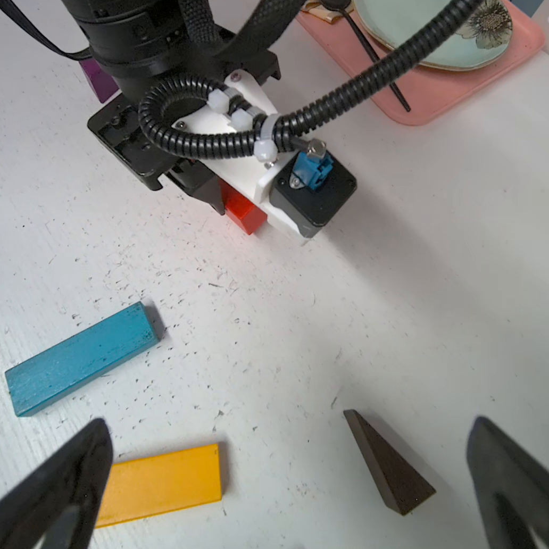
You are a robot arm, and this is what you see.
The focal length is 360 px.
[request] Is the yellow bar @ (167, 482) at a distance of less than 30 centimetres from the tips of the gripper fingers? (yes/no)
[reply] yes
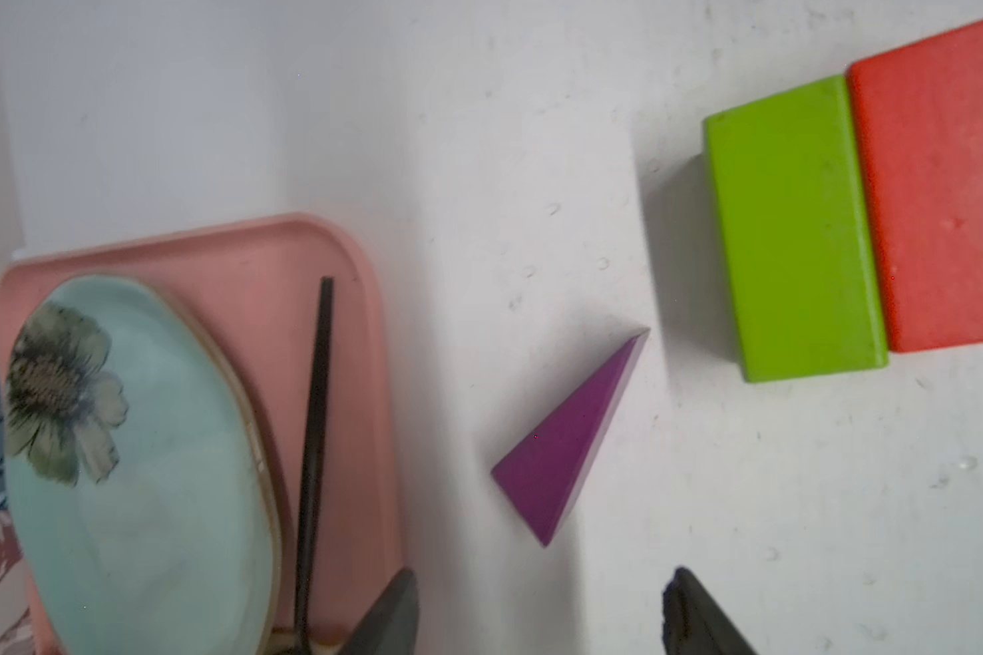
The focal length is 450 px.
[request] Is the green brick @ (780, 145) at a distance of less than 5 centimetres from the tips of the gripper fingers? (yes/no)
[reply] no
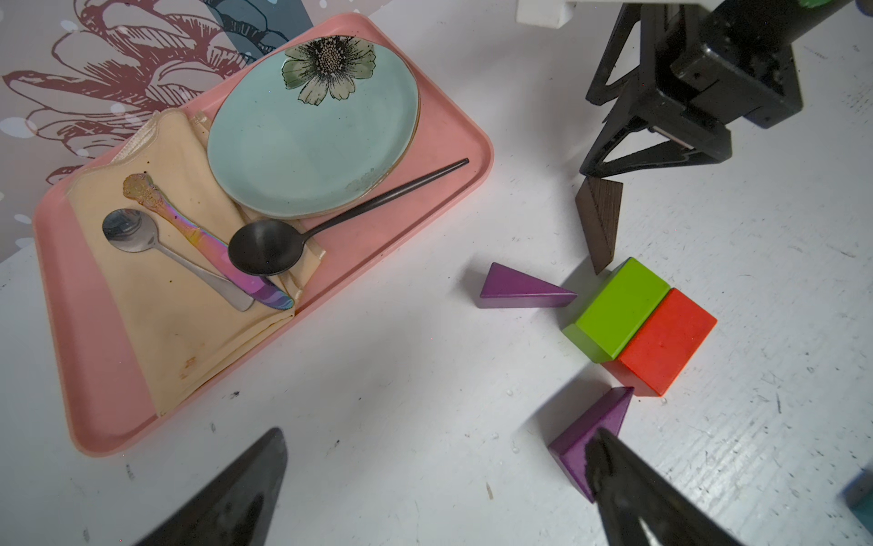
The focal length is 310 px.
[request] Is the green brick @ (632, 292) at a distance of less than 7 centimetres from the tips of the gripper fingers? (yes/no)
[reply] no
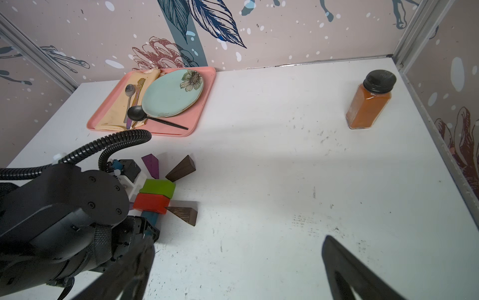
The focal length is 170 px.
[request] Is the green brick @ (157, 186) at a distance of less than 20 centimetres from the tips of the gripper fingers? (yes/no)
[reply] no
